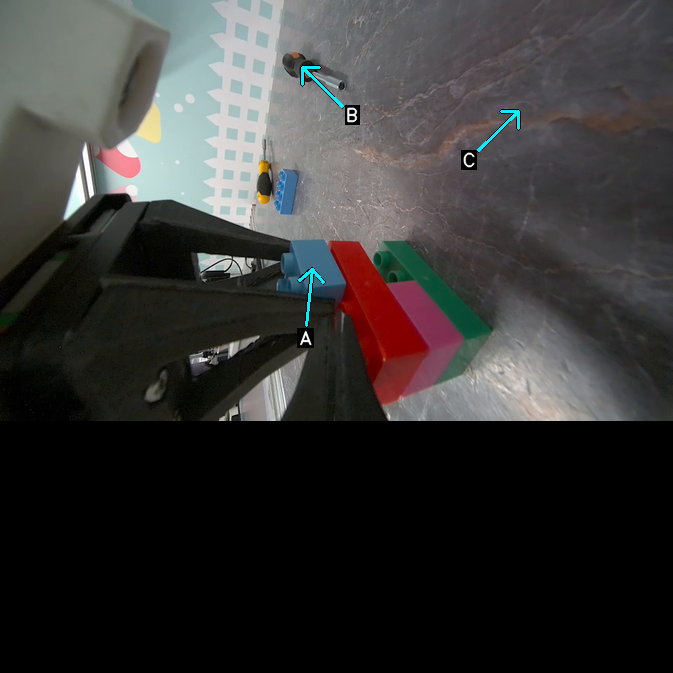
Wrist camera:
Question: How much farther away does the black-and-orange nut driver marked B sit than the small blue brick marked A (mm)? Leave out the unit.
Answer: 212

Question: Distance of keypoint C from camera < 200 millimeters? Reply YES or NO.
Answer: YES

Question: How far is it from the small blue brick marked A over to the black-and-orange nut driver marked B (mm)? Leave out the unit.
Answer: 293

